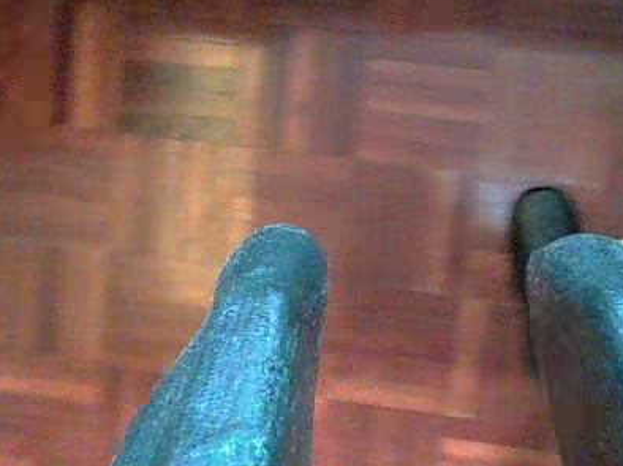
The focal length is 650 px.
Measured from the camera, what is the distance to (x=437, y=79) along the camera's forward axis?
0.625 meters

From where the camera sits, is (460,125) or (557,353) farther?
(460,125)

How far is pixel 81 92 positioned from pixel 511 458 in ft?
1.927

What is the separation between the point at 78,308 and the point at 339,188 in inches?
11.79

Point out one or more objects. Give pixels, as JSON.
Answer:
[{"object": "parquet floor", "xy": [109, 163]}]

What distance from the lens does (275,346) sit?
0.223ft

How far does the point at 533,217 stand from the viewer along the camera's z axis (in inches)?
23.37

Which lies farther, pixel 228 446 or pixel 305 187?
pixel 305 187

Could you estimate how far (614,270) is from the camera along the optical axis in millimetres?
80

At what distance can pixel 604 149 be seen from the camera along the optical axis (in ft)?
2.020

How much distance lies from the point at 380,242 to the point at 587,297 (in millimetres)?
576

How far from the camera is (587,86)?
60.9cm

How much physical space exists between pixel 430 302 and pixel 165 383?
1.986 feet

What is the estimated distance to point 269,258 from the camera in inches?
3.41

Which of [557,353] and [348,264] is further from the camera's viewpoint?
[348,264]

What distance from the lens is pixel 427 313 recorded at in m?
0.656

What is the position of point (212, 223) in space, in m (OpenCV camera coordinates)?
(-0.099, -0.010, 0.671)

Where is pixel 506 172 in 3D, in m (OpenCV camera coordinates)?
(0.197, -0.061, 0.630)
